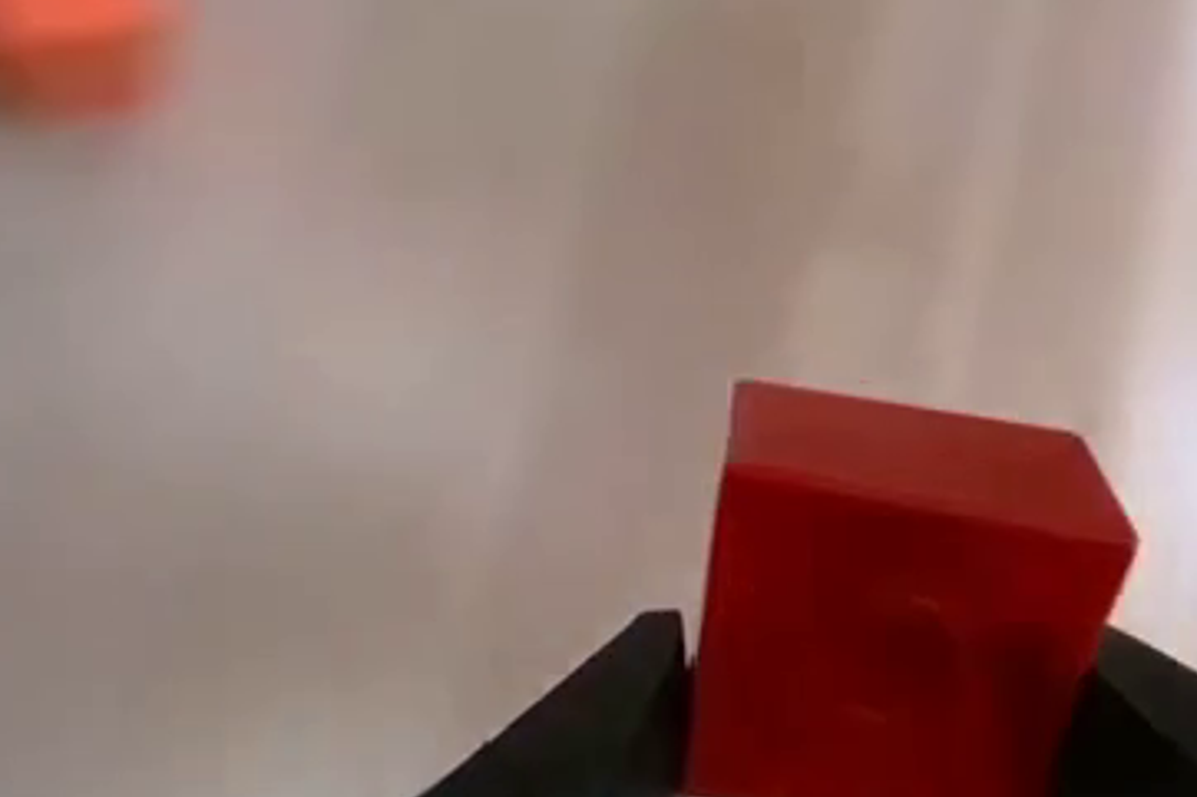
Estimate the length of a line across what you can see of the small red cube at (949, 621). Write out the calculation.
True span ≈ 3.2 cm
Opposite edges: (704, 586), (1100, 643)
Apparent span = √((1100 − 704)² + (643 − 586)²) = 400 px
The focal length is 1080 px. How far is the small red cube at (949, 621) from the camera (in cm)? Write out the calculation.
Depth = focal length × true span / apparent span = 1080 × 3.2 / 400 = 8.6 cm
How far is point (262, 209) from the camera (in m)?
0.170
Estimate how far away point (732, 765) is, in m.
0.092
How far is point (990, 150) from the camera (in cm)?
24.6
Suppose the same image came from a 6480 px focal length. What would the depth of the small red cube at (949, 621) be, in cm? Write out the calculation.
Depth = focal length × true span / apparent span = 6480 × 3.2 / 400 = 51.8 cm
